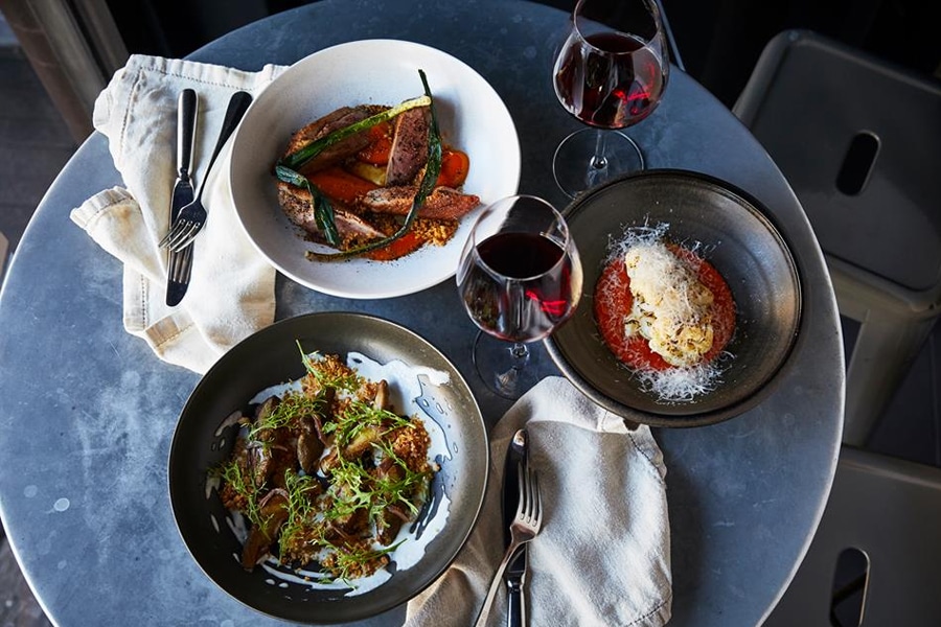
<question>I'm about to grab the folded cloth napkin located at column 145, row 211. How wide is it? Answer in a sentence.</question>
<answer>Edge to edge, the folded cloth napkin located at column 145, row 211 spans 14 centimetres.</answer>
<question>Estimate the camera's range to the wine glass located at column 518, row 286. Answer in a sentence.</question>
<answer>Relative to the camera, the wine glass located at column 518, row 286 sits at a depth of 110 centimetres.</answer>
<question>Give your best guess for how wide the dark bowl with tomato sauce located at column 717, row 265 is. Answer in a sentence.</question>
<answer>The physical width of the dark bowl with tomato sauce located at column 717, row 265 comes out to 22 centimetres.</answer>
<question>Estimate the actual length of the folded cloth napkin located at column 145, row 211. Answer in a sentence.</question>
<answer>Along its longest axis, the folded cloth napkin located at column 145, row 211 measures 29 centimetres.</answer>
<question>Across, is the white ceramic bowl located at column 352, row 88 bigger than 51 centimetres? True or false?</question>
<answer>false</answer>
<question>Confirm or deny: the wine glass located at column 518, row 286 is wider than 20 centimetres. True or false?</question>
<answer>false</answer>
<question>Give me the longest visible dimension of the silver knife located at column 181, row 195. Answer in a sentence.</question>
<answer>The maximum extent of the silver knife located at column 181, row 195 is roughly 20 centimetres.</answer>
